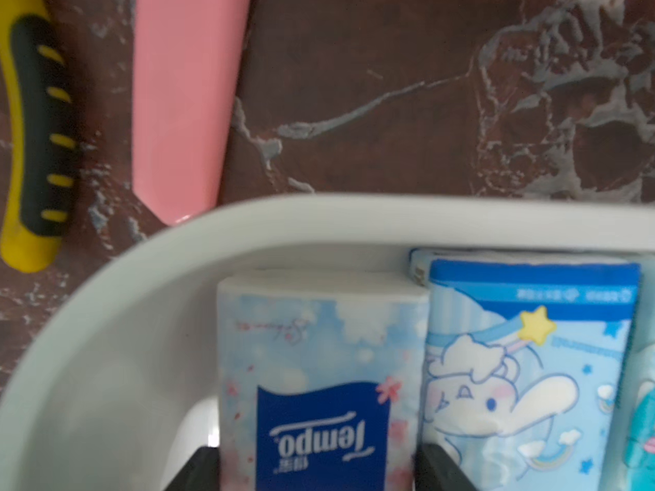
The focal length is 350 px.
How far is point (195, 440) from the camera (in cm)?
11.0
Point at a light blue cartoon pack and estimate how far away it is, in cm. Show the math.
Position in the image: (529, 321)
Edge pixels: (424, 390), (614, 398)
Size in pixels = √((614 − 424)² + (398 − 390)²) = 190 px
Actual size ≈ 5.0 cm
Depth = focal length × actual size / size in pixels = 350 × 5.0 / 190 = 9.2 cm
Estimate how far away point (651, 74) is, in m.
0.108
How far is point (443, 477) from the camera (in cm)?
7.9
